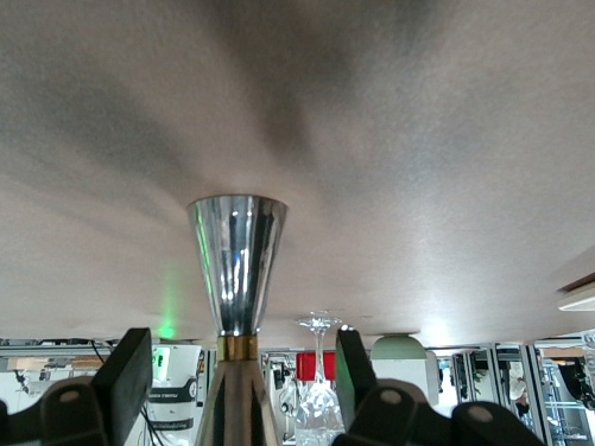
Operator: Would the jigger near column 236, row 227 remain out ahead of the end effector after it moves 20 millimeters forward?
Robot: No.
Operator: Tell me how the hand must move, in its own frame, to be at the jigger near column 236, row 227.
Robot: Left: 2 millimeters / up: 49 millimeters / forward: 10 millimeters.
